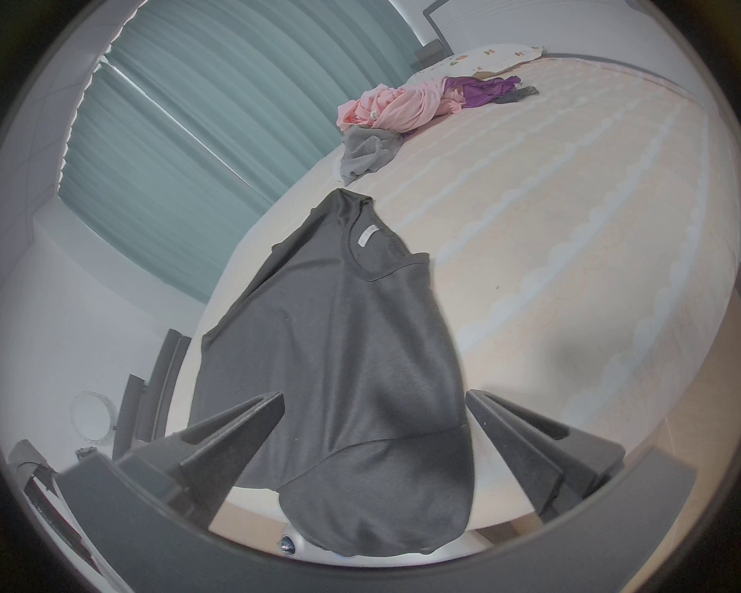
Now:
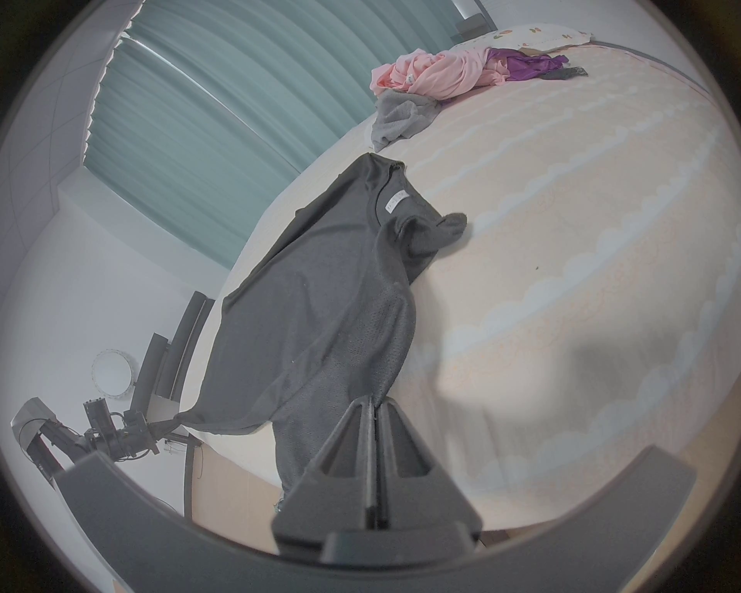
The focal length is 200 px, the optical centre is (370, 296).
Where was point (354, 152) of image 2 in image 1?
[325, 185]
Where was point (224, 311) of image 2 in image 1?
[203, 349]
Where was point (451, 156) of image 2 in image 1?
[415, 189]
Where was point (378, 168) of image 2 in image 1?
[348, 203]
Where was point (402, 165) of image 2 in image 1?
[371, 199]
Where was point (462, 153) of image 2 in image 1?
[425, 185]
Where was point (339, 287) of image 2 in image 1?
[322, 320]
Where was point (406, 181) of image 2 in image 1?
[375, 215]
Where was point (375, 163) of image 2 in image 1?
[345, 198]
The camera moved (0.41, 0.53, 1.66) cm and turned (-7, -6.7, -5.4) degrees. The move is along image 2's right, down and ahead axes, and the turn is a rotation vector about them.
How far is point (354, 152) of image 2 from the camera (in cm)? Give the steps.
In image 1: (325, 185)
Lens distortion: too large to triangulate
Estimated depth ≈ 50.3 cm
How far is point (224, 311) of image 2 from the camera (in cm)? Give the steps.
In image 1: (203, 349)
Lens distortion: too large to triangulate
Estimated depth ≈ 50.4 cm
